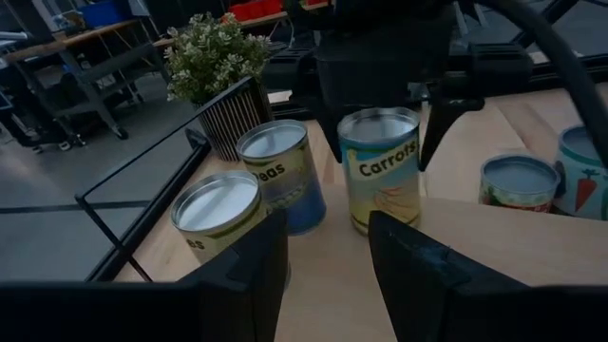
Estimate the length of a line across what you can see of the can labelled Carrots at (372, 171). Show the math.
Real size ~ 5.9 cm
Edges: (345, 175), (417, 165)
Apparent size = sqrt((417 - 345)**2 + (175 - 165)**2) = 73 px
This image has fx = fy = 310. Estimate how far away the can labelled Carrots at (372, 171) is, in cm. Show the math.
Distance from the camera = focal length * real size / apparent size = 310 * 5.9 / 73 = 25.1 cm
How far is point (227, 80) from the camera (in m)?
0.466
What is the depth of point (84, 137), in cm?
331.0
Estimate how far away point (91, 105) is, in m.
3.076
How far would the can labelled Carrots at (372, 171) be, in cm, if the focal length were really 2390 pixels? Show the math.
Distance from the camera = focal length * real size / apparent size = 2390 * 5.9 / 73 = 193.2 cm
